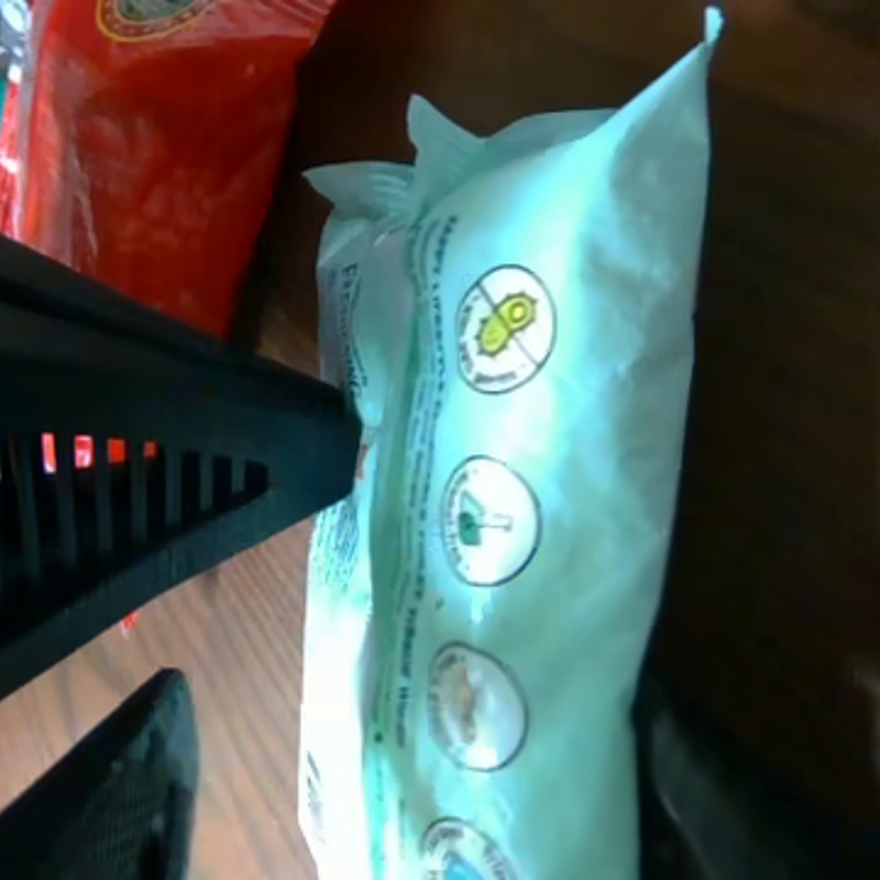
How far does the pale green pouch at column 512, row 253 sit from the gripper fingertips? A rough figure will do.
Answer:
6 cm.
